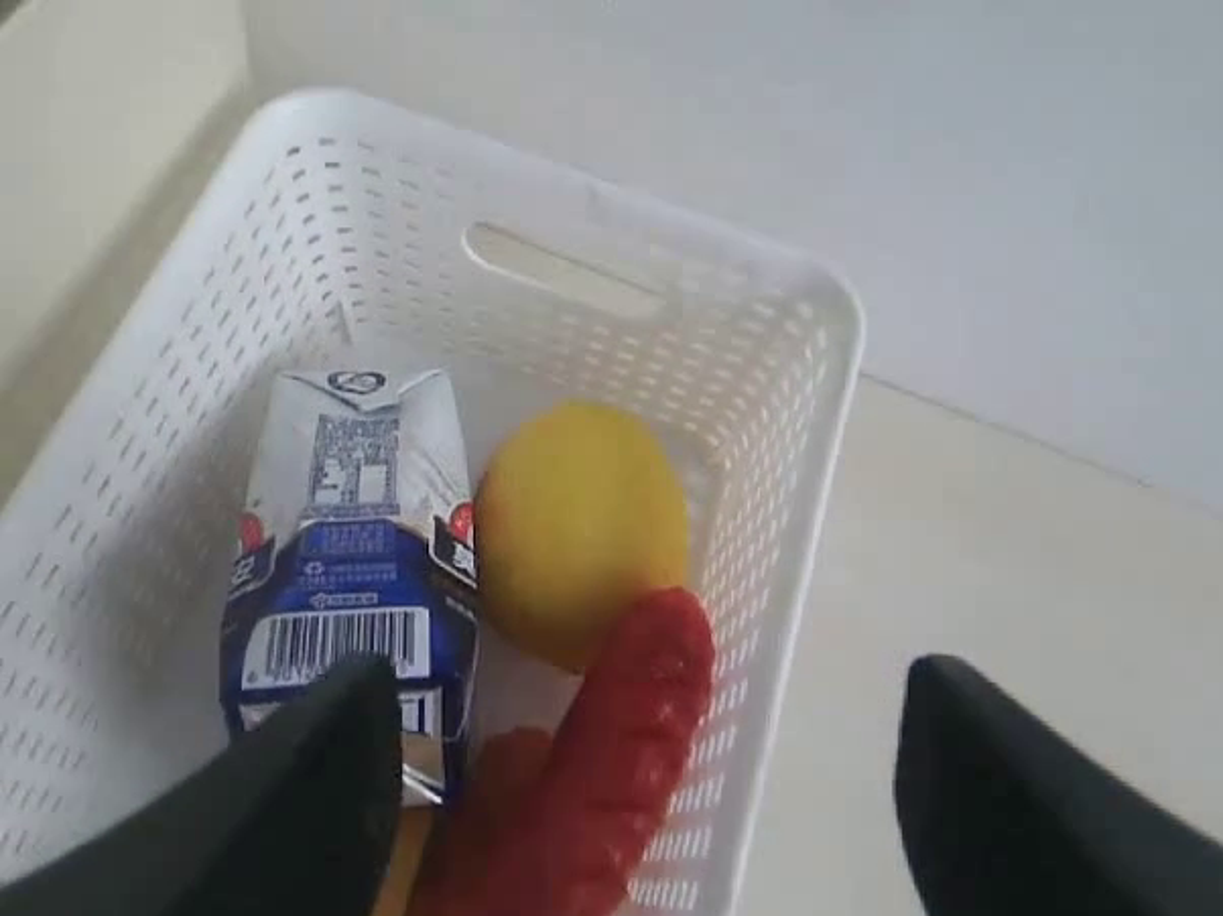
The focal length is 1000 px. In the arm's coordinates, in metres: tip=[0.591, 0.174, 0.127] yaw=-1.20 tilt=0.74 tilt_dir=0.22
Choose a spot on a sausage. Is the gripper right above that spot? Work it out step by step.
Sausage: pixel (588, 782)
Where the gripper would land: (577, 777)
Offset right in the image ≈ 0.002 m
Offset up in the image ≈ -0.001 m
Image right, in the arm's axes = (cos(yaw), sin(yaw)) = (cos(-1.20), sin(-1.20)) = (0.362, -0.932)
Image up, in the arm's axes = (-sin(yaw), cos(yaw)) = (0.932, 0.362)
Move = offset right × image right + offset up × image up = 0.002 × (0.362, -0.932) + (-0.001) × (0.932, 0.362) = (0.000, -0.002) m
Goal = tip + move = (0.591, 0.174) + (0.000, -0.002) = (0.591, 0.172) m
Length of the move = √(0.000² + (-0.002)²) = 0.002 m
Lined up (within 0.02 m)? 0.002 < 0.02, so yes
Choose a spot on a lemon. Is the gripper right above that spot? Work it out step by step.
Lemon: pixel (582, 531)
Where the gripper would land: (577, 777)
Offset right in the image ≈ 0.000 m
Offset up in the image ≈ 0.057 m
Image right, in the arm's axes = (cos(yaw), sin(yaw)) = (cos(-1.20), sin(-1.20)) = (0.362, -0.932)
Image up, in the arm's axes = (-sin(yaw), cos(yaw)) = (0.932, 0.362)
Move = offset right × image right + offset up × image up = 0.000 × (0.362, -0.932) + 0.057 × (0.932, 0.362) = (0.053, 0.021) m
Goal = tip + move = (0.591, 0.174) + (0.053, 0.021) = (0.644, 0.195) m
Length of the move = √(0.053² + 0.021²) = 0.057 m
Lined up (within 0.02 m)? 0.057 ≥ 0.02, so no
